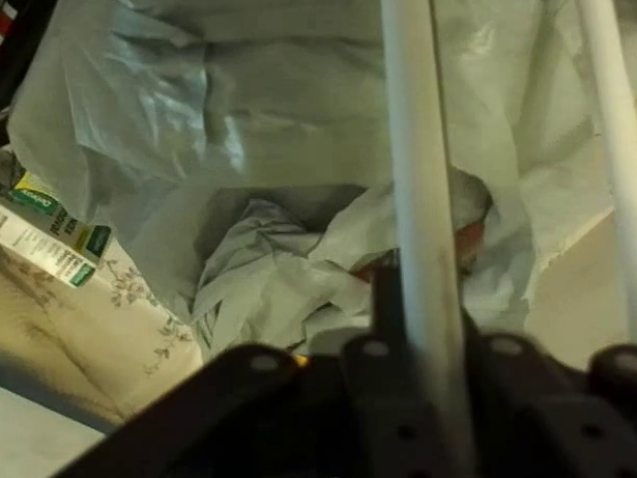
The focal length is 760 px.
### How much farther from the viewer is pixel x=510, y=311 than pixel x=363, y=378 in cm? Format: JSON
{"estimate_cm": 18}

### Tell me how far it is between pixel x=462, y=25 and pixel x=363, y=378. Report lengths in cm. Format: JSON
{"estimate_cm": 12}

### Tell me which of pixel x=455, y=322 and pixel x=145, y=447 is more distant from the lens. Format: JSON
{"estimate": "pixel x=455, y=322"}

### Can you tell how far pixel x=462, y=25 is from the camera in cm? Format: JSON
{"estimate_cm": 21}

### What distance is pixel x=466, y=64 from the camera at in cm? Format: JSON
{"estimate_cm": 21}

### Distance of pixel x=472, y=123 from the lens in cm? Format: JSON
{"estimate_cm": 22}

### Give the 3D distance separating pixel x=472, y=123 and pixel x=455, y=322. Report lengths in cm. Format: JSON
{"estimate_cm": 10}

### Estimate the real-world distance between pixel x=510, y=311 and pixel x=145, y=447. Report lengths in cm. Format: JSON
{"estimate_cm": 22}

